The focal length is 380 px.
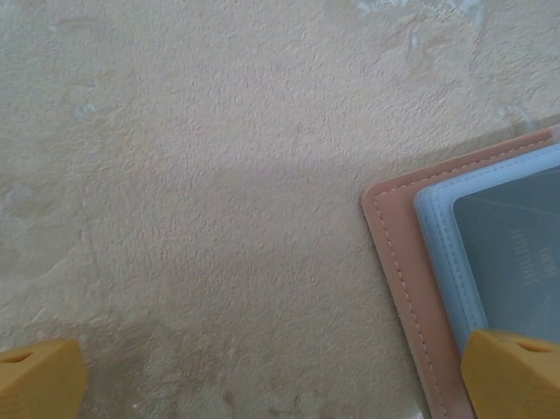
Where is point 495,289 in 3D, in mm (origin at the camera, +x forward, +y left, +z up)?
(101, -56, -21)

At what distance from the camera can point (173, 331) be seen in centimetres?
10.2

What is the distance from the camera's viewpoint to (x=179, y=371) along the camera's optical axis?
102mm

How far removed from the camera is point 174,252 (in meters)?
0.103

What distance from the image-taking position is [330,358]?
10.7 cm

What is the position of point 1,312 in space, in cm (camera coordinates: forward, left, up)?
(9.7, 7.3, -2.7)

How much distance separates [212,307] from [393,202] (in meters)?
0.059

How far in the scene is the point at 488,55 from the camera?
0.117 meters

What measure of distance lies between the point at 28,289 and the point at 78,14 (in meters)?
0.076

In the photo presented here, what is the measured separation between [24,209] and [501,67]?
0.143m

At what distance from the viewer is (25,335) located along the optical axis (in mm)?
97

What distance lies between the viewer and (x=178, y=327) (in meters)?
0.102

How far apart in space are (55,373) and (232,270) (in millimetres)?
47

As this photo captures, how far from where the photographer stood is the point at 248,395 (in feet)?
0.340

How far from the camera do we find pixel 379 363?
0.355 feet

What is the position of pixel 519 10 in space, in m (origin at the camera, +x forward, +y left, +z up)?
(0.118, -0.073, 0.061)

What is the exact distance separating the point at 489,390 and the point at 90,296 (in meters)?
0.100

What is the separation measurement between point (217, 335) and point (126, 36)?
86mm
